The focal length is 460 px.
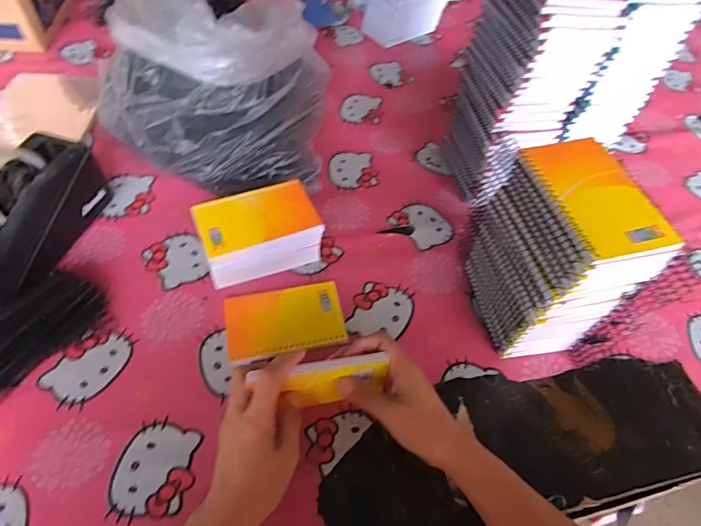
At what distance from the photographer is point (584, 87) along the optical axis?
0.519 m

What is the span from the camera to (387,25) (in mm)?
886

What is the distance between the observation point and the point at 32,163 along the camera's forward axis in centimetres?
53.5

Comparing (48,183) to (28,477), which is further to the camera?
(48,183)

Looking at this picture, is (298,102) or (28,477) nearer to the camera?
(28,477)

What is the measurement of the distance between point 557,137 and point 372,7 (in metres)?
0.513

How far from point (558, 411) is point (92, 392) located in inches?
19.23

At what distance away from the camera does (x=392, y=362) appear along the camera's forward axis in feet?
1.393

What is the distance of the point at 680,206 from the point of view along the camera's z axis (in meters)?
0.677

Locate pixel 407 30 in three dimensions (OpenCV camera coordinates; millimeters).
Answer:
(114, -463, 909)

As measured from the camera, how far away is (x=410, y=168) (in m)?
0.703

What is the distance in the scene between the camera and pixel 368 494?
0.429 m

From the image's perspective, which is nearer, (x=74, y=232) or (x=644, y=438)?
(x=644, y=438)

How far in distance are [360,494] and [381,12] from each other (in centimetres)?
83.8

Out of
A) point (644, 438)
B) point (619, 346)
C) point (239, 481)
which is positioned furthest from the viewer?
point (619, 346)

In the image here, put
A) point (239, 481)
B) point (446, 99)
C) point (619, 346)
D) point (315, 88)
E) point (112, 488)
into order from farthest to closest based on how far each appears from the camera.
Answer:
1. point (446, 99)
2. point (315, 88)
3. point (619, 346)
4. point (112, 488)
5. point (239, 481)

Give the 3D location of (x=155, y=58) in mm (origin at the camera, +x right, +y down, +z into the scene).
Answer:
(-230, -242, 540)

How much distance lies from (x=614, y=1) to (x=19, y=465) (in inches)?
27.97

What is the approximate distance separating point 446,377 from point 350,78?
59.6 centimetres

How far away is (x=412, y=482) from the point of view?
0.438 meters

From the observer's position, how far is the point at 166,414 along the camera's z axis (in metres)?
0.458

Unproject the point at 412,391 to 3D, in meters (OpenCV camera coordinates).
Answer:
(0.056, 0.115, 0.408)

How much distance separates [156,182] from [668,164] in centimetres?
79.7
